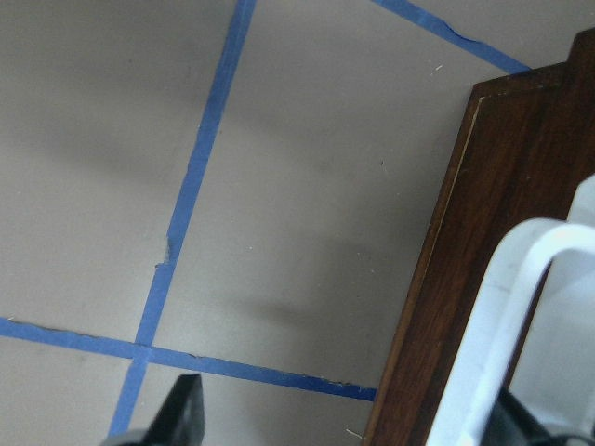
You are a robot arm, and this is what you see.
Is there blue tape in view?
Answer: Yes, strips of blue tape run across the grey surface.
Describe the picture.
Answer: A grey surface marked with crossing strips of blue tape has a dark brown wooden object and a white, rounded-edged object on the right, with dark blurry gripper parts at the bottom.
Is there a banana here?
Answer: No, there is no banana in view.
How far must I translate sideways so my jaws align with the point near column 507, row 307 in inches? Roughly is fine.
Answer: 2 to the right
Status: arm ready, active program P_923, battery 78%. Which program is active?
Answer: The active program is P_923.
